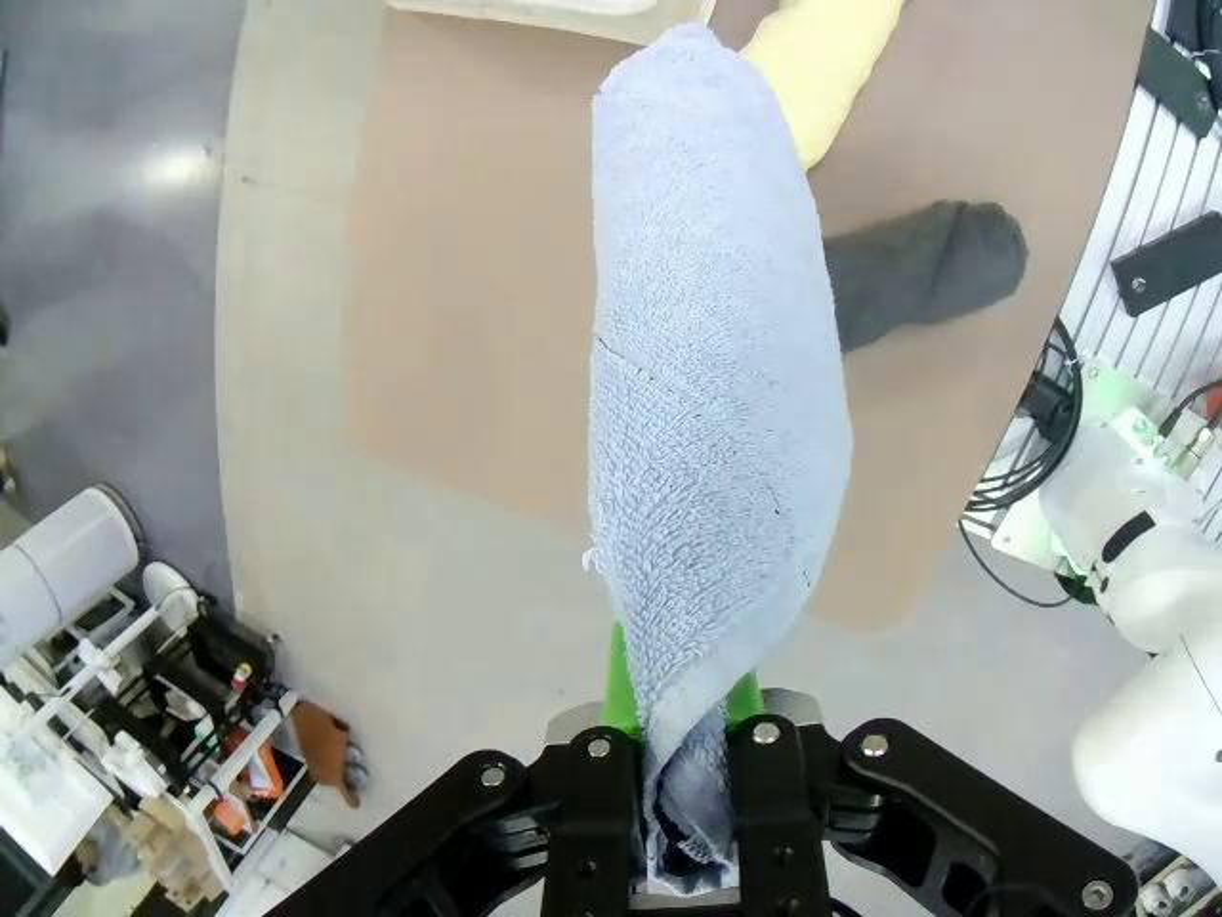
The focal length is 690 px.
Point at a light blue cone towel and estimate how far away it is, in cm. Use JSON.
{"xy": [716, 423], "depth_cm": 13.6}
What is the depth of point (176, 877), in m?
1.953
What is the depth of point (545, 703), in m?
2.062
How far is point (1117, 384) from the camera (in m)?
0.571
